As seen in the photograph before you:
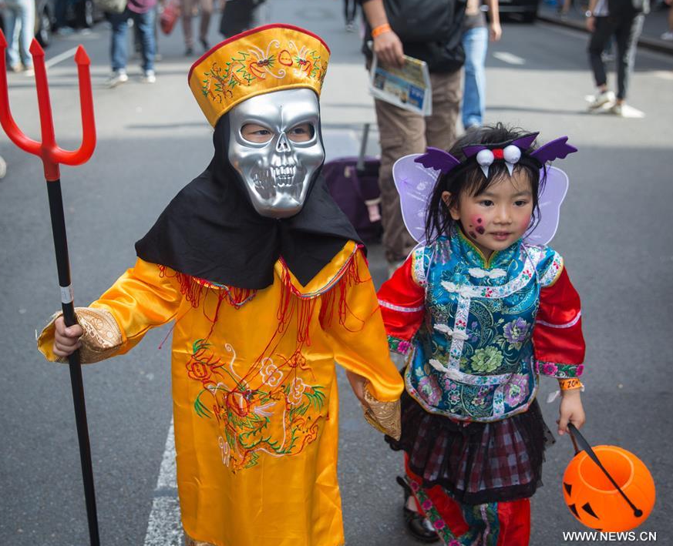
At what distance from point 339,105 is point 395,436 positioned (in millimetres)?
7753

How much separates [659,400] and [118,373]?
8.34ft

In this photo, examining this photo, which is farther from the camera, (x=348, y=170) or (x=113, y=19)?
(x=113, y=19)

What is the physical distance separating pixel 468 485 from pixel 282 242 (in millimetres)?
927

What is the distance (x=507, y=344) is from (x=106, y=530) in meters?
1.59

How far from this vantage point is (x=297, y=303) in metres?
2.13

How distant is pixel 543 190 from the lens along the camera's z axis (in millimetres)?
2463

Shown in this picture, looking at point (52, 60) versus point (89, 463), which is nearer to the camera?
point (89, 463)

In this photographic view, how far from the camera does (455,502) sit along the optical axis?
101 inches

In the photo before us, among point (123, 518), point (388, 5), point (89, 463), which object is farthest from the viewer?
point (388, 5)

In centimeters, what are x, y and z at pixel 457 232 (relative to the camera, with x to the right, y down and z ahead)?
(35, -12, 236)

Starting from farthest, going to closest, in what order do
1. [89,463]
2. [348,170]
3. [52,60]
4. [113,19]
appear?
[52,60], [113,19], [348,170], [89,463]

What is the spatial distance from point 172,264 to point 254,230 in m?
0.23

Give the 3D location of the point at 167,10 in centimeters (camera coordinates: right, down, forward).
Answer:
(-255, -397, 1247)

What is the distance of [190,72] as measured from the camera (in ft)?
6.77

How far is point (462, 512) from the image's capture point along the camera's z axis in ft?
8.43

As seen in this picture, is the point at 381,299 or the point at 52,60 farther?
the point at 52,60

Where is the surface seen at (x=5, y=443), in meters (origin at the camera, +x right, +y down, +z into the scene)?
(-1.37, 0.70, 3.40)

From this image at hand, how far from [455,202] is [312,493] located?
0.90m

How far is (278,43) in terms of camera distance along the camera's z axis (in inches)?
77.4

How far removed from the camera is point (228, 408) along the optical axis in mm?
2171

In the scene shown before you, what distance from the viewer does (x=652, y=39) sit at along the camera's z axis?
51.3 feet

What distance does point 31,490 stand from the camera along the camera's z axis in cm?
312
